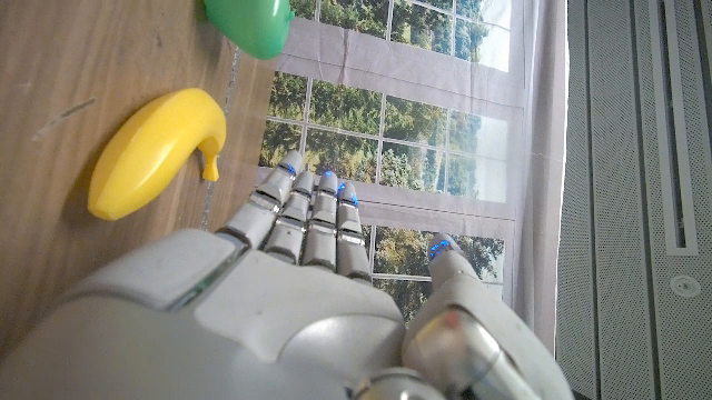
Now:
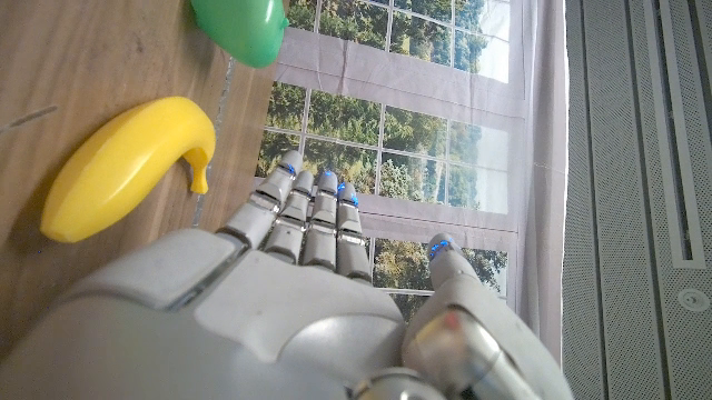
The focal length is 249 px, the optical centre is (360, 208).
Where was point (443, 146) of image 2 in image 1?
[443, 135]
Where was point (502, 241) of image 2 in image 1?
[499, 229]
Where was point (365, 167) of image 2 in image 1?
[366, 156]
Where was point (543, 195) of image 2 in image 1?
[541, 183]
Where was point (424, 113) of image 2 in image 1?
[424, 103]
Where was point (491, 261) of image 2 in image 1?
[488, 248]
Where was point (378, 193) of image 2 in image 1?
[379, 182]
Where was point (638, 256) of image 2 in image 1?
[633, 244]
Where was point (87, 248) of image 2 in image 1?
[118, 228]
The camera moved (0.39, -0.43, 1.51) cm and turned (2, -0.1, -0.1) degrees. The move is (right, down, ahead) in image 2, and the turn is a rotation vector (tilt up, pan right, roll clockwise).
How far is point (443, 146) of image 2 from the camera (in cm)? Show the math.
In image 1: (443, 135)
Lens distortion: small
Without the rotation = (443, 135) rotated by (-2, 0.1, 0.1) degrees = (443, 144)
Parallax in y = 144 - 146 = -2 px, too small to triangulate
Depth ~ 69.6 cm
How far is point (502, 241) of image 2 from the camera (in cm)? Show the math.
In image 1: (499, 229)
Lens distortion: small
Without the rotation = (499, 229) rotated by (-2, 0.1, 0.1) degrees = (500, 238)
Parallax in y = 238 - 241 = -3 px, too small to triangulate
Depth ~ 70.6 cm
